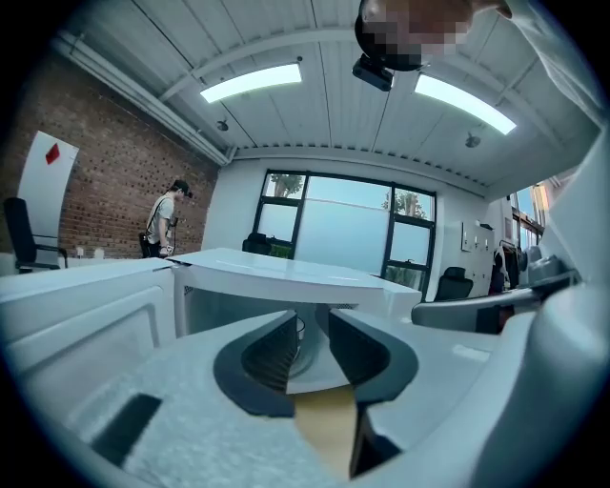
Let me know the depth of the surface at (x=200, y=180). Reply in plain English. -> 245 centimeters or so.
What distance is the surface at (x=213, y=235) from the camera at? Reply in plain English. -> 278 centimeters from the camera.
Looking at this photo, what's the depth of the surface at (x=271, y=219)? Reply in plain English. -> The depth is 278 centimeters.
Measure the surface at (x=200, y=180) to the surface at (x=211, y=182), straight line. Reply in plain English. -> Roughly 29 centimeters.
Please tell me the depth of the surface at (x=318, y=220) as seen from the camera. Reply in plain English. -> The camera is 264 centimeters from the surface at (x=318, y=220).
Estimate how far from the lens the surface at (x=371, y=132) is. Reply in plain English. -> About 174 centimeters.
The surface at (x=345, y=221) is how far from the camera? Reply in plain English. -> Estimated at 256 centimeters.
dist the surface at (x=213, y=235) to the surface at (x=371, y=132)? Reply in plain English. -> Straight line: 348 centimeters.
